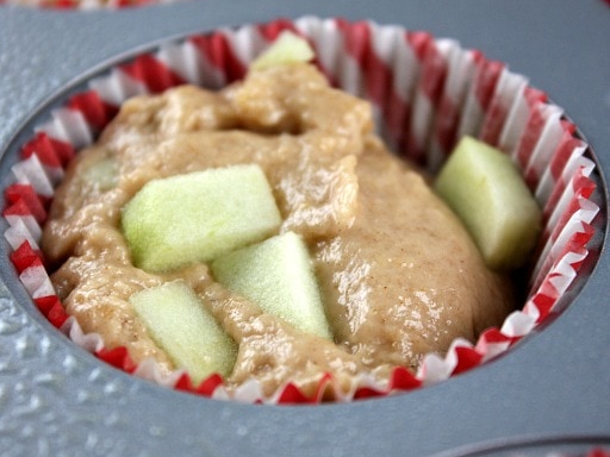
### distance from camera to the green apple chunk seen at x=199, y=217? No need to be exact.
146 millimeters

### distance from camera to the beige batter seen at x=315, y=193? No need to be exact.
150 millimeters

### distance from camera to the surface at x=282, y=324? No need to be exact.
136 millimeters

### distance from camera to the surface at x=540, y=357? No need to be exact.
130 millimeters

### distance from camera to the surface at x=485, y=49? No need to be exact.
167 millimeters

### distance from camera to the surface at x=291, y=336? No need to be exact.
135 millimeters

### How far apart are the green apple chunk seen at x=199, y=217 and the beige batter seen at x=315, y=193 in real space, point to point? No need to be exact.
13 millimeters

